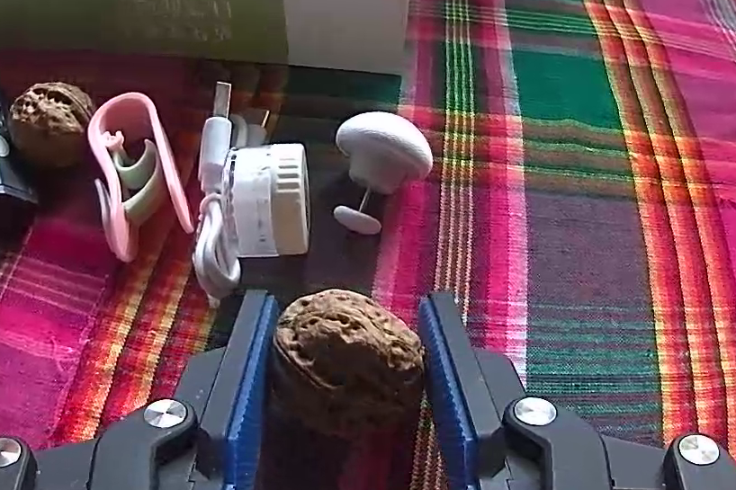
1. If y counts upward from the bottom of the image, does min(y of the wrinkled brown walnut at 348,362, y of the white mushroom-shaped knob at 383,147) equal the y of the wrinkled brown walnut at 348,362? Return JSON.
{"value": "yes"}
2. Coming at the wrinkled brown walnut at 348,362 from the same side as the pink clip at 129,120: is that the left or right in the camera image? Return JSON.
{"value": "left"}
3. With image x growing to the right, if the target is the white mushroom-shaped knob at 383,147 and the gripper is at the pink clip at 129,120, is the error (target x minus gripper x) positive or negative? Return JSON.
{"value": "positive"}
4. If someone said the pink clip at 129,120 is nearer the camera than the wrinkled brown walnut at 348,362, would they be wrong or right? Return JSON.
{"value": "wrong"}
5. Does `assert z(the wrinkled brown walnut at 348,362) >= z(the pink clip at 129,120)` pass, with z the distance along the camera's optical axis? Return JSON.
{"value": "no"}
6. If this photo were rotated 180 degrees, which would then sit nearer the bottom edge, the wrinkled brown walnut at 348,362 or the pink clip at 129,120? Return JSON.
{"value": "the pink clip"}
